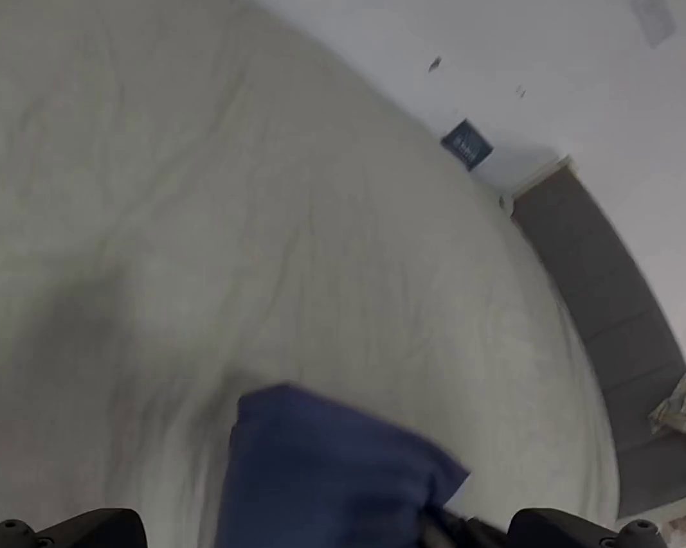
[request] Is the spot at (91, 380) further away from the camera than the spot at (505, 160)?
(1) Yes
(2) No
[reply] 2
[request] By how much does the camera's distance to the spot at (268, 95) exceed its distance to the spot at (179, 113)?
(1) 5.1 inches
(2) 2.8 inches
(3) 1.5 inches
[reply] 1
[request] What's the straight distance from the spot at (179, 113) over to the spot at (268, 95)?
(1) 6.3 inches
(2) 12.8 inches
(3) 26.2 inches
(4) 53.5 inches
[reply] 1
